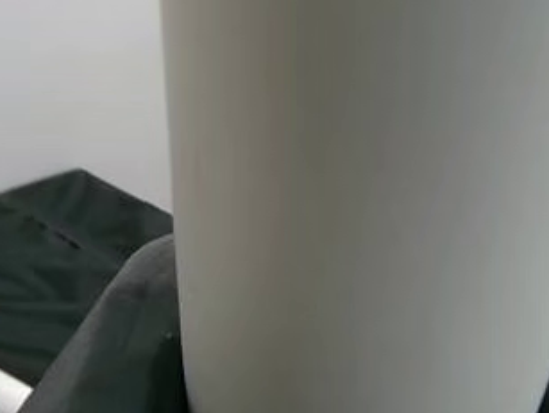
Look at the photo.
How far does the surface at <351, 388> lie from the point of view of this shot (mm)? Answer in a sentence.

In this image, the depth of the surface at <351, 388> is roughly 54 mm.

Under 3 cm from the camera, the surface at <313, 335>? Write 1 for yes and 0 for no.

0

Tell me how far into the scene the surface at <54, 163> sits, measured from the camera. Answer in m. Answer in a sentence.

Measured from the camera, the surface at <54, 163> is 0.766 m away.

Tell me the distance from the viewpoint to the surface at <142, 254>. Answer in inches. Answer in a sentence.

From where the picture was taken, the surface at <142, 254> is about 3.1 in away.

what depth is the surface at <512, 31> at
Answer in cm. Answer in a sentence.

The surface at <512, 31> lies at roughly 5.0 cm from the camera.

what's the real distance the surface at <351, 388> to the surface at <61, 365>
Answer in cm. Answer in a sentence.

distance from the surface at <351, 388> to the surface at <61, 365> is roughly 2.8 cm

